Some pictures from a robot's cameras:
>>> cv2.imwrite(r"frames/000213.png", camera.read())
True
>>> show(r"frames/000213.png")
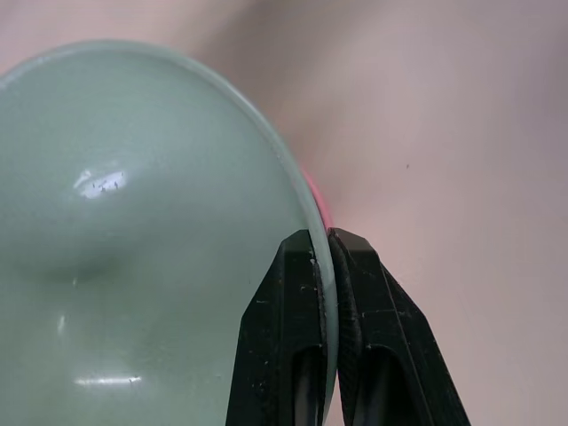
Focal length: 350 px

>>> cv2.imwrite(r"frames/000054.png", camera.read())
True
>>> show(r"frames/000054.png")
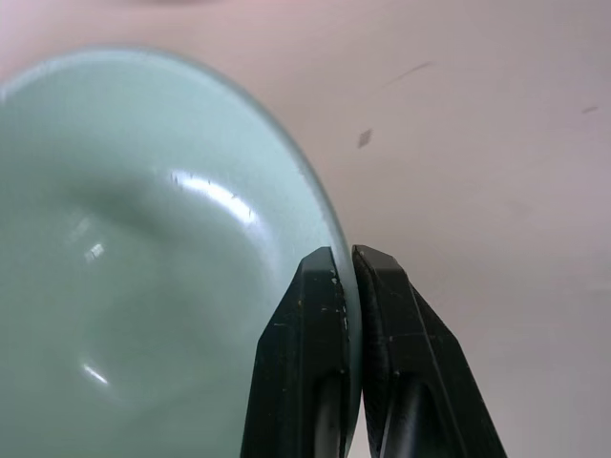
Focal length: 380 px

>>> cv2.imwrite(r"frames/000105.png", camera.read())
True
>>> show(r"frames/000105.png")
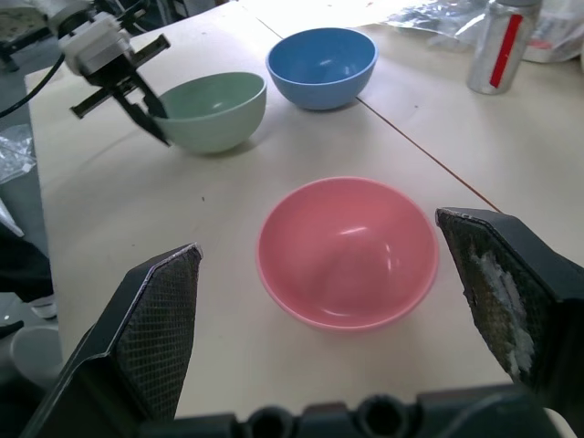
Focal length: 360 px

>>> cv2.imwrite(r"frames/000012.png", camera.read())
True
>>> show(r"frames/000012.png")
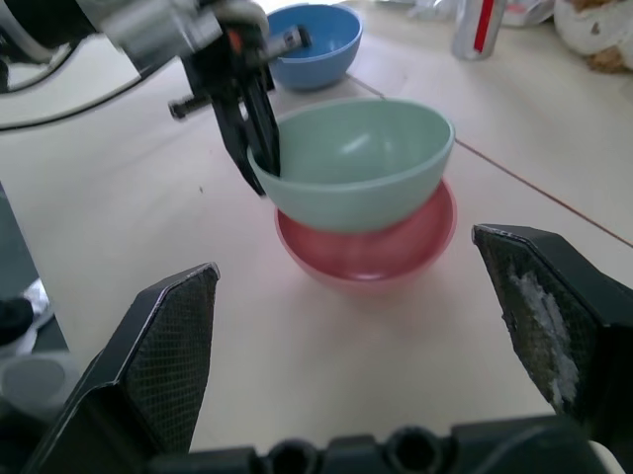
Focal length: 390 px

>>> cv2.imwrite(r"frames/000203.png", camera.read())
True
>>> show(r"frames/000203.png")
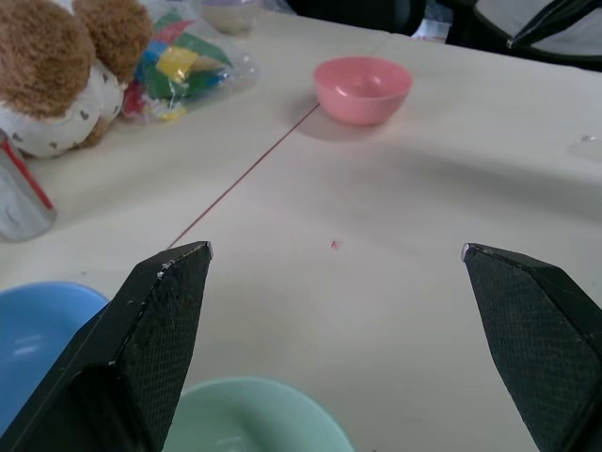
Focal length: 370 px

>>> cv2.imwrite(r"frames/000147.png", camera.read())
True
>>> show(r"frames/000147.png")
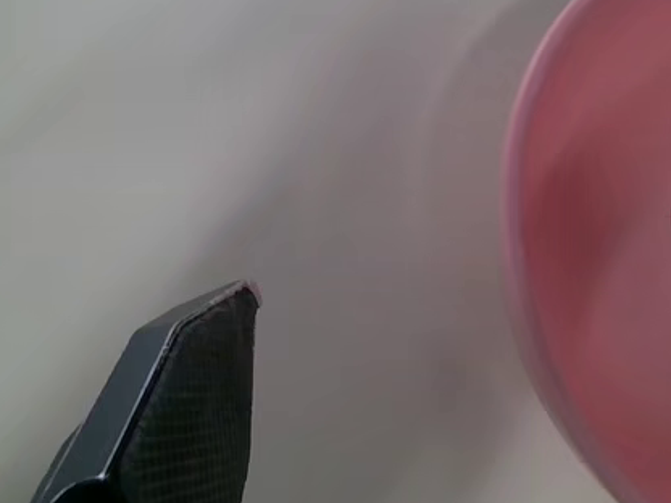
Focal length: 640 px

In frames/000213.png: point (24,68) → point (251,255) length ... 9 cm
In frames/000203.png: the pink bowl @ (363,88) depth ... 50 cm
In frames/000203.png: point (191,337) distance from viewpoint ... 8 cm
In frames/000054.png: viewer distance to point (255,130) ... 9 cm
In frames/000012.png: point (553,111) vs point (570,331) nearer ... Point (570,331)
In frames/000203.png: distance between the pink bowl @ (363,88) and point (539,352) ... 47 cm
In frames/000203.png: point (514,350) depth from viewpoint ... 8 cm
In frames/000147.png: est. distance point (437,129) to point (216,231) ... 6 cm
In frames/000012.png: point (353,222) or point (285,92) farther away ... Point (285,92)
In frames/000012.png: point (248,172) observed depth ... 27 cm
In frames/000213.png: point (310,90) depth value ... 21 cm
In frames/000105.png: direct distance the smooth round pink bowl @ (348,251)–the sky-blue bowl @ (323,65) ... 31 cm
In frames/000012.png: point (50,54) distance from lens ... 23 cm
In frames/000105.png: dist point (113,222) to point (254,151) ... 17 cm
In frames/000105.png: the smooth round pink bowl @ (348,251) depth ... 30 cm
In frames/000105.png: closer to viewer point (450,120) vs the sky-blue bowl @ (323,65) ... Point (450,120)
